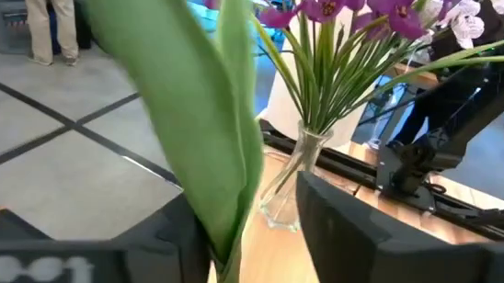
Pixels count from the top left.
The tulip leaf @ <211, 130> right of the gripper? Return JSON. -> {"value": false}
